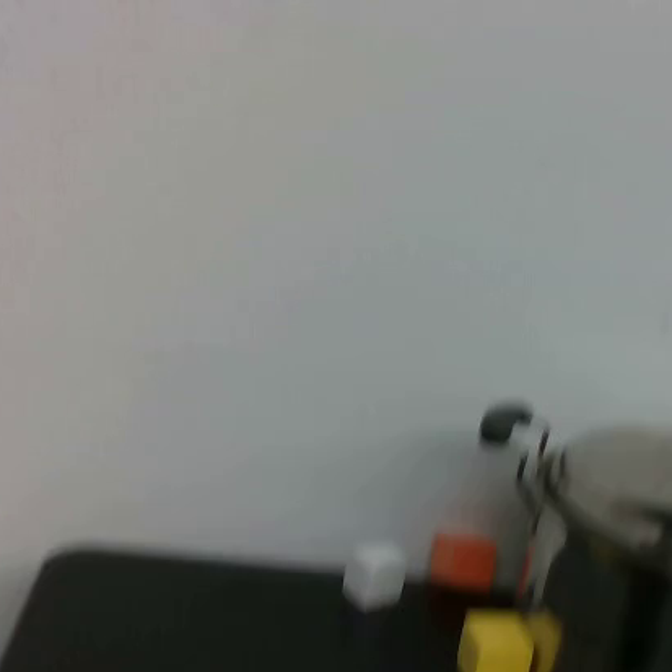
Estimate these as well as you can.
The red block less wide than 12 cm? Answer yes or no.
yes
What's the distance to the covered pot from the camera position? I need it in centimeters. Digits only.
56.8
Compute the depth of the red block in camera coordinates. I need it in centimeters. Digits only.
76.0
